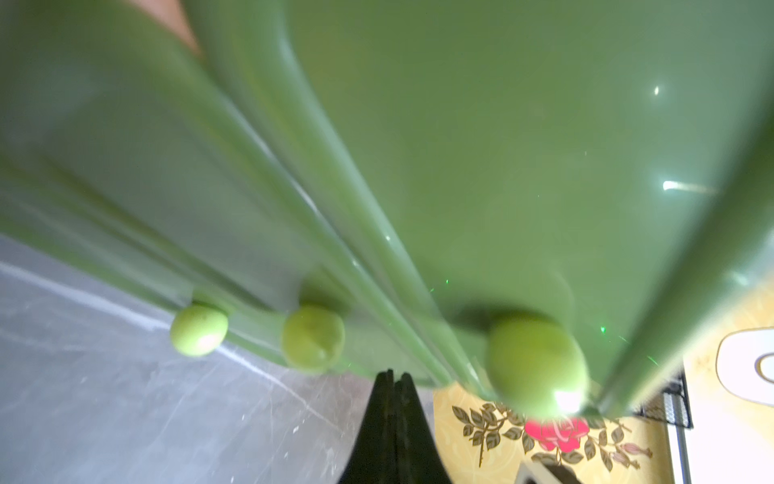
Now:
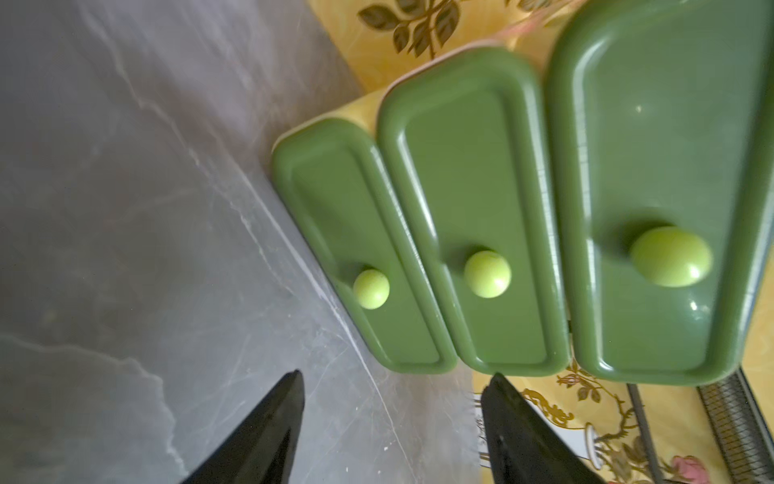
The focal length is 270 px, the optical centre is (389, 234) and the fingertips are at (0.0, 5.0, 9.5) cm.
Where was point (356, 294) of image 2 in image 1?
[176, 340]
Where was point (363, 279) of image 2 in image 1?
[180, 324]
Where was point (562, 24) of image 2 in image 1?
out of view
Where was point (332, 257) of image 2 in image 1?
[147, 281]
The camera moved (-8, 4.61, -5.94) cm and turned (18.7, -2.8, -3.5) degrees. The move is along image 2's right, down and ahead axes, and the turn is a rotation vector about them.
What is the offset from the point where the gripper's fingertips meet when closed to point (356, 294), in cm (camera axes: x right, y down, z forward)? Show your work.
In image 1: (176, 340)
Lens distortion: small
Without the rotation = (176, 340) rotated by (-18.7, 2.8, 3.5) degrees = (147, 437)
Parallax in x = 147 - 356 = -209 px
Pixels from centre = 147 - 389 = -242 px
Depth = (focal length * move right - pixels from centre * move ahead) / parallax = (270 * (-8) - (-242) * (-5.94)) / (-209) = (-2160 - 1437.48) / (-209) = -3597.48 / (-209) = 17.2 cm
Right of the camera ≈ -2.1 cm
Down from the camera ≈ 3.5 cm
From the fingertips = (right, down, depth) - fingertips = (-2.1, 3.5, 17.2) - (0.0, 5.0, 9.5) = (-2.1, -1.5, 7.7) cm
Is that point where the fingertips would close? no
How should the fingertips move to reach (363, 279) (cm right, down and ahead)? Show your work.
In image 1: (180, 324)
Lens distortion: small
Without the rotation = (180, 324) rotated by (-18.7, 2.8, 3.5) degrees = (158, 416)
Parallax in x = 158 - 363 = -205 px
Pixels from centre = 158 - 389 = -231 px
Depth = (focal length * move right - pixels from centre * move ahead) / parallax = (270 * (-8) - (-231) * (-5.94)) / (-205) = (-2160 - 1372.14) / (-205) = -3532.14 / (-205) = 17.2 cm
Right of the camera ≈ -1.6 cm
Down from the camera ≈ 2.7 cm
From the fingertips = (right, down, depth) - fingertips = (-1.6, 2.7, 17.2) - (0.0, 5.0, 9.5) = (-1.6, -2.3, 7.7) cm
Is that point where the fingertips would close? no
